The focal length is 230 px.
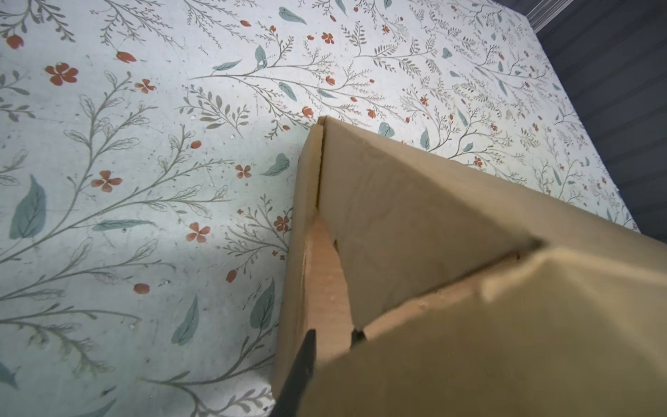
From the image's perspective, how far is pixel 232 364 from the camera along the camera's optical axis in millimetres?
146

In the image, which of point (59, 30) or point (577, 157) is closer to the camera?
point (59, 30)

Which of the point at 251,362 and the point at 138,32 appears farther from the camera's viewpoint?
the point at 138,32

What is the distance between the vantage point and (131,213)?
0.492 ft

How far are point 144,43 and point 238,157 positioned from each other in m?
0.11

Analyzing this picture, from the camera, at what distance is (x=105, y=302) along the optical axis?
0.13 m

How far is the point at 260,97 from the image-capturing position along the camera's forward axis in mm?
214

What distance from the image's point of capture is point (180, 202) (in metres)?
0.16

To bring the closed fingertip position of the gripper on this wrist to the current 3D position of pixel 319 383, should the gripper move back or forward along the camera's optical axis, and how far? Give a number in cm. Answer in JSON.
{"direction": "back", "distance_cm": 2.2}

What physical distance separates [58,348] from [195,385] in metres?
0.07

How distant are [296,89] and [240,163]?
0.10 meters

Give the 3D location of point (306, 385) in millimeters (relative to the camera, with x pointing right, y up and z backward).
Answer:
(-8, -47, -67)

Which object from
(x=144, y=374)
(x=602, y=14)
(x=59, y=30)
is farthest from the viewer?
(x=602, y=14)

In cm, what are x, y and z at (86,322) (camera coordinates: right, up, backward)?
(-13.5, -5.8, -12.7)

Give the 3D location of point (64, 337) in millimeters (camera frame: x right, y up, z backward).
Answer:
(-141, -63, -122)

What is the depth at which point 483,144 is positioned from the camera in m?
0.34

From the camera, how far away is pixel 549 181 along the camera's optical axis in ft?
1.24

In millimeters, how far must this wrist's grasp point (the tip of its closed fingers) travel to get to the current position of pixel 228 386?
94

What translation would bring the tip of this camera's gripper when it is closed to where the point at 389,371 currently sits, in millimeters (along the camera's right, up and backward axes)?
(15, 11, 33)

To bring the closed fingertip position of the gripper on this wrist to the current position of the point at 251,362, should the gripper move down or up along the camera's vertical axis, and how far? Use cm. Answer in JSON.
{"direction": "down", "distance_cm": 4.1}

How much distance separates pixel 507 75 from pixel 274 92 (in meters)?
0.46

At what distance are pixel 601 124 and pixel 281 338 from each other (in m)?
0.81

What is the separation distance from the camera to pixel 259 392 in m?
0.15

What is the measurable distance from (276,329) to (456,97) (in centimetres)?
37.1

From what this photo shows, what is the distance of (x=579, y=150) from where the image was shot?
18.22 inches

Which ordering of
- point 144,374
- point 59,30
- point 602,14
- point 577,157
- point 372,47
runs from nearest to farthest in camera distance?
point 144,374
point 59,30
point 372,47
point 577,157
point 602,14
